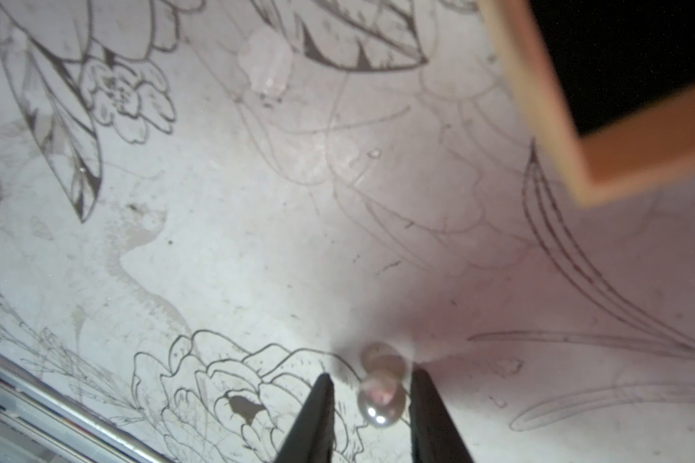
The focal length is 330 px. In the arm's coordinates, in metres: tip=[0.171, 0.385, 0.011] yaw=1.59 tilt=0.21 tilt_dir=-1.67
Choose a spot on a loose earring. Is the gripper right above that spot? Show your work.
Loose earring: at (382, 404)
Where the gripper would land: (373, 393)
Gap right in the picture ≈ 0.003 m
Gap up in the picture ≈ -0.001 m
Picture right, in the arm's axes = (cos(yaw), sin(yaw)) = (cos(1.59), sin(1.59)) = (-0.019, 1.000)
Picture up, in the arm's axes = (-sin(yaw), cos(yaw)) = (-1.000, -0.019)
Move = gap right × picture right + gap up × picture up = 0.003 × (-0.019, 1.000) + (-0.001) × (-1.000, -0.019) = (0.001, 0.003) m
Target = tip + move = (0.171, 0.385) + (0.001, 0.003) = (0.172, 0.388) m
Distance to move = √(0.001² + 0.003²) = 0.003 m
Lined up (within 0.02 m)? 0.003 < 0.02, so yes
